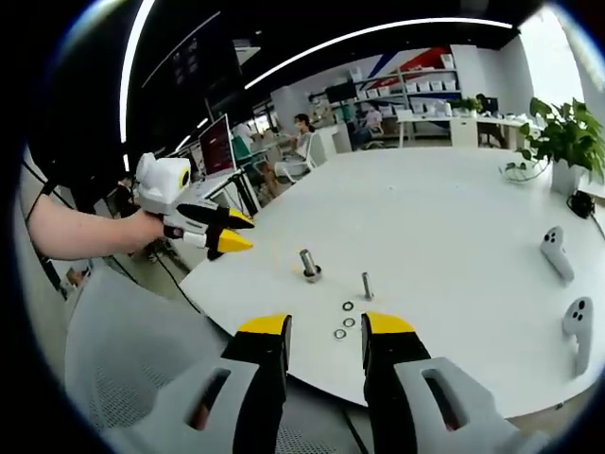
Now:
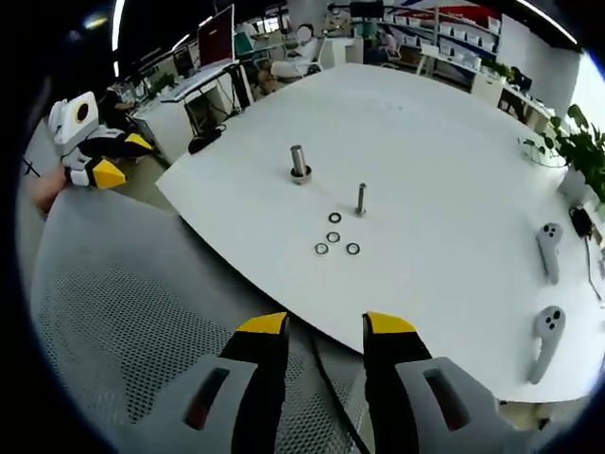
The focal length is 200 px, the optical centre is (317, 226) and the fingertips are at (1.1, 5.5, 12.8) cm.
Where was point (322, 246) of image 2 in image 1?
[340, 332]
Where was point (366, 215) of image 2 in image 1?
[375, 298]
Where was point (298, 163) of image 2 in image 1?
[308, 264]
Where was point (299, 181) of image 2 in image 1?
[311, 279]
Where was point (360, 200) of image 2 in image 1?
[366, 287]
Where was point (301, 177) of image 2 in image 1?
[312, 276]
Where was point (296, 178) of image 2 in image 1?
[308, 277]
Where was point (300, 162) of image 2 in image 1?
[309, 263]
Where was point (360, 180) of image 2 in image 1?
[363, 268]
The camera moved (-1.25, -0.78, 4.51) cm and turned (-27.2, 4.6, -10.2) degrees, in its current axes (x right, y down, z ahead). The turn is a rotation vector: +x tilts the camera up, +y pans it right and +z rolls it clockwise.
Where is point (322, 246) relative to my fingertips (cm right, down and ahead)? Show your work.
Match in image 1: (340, 332)
Lens distortion: too large to triangulate
Depth ≈ 27.0 cm
Right of the camera = (x - centre x) × depth / focal length = (322 - 317) × 27.0 / 200 = 0.7 cm
Down from the camera = (y - centre y) × depth / focal length = (246 - 226) × 27.0 / 200 = 2.7 cm
From the fingertips = (right, down, depth) - fingertips = (0.7, 2.7, 27.0) - (1.1, 5.5, 12.8) = (-0.4, -2.8, 14.2) cm
Would the fingertips close on that exact spot? no
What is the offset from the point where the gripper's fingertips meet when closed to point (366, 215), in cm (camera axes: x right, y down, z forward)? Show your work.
Match in image 1: (375, 298)
Lens distortion: too large to triangulate
Depth ≈ 29.1 cm
Right of the camera = (x - centre x) × depth / focal length = (366 - 317) × 29.1 / 200 = 7.1 cm
Down from the camera = (y - centre y) × depth / focal length = (215 - 226) × 29.1 / 200 = -1.6 cm
From the fingertips = (right, down, depth) - fingertips = (7.1, -1.6, 29.1) - (1.1, 5.5, 12.8) = (6.0, -7.1, 16.3) cm
Would the fingertips close on that exact spot? no
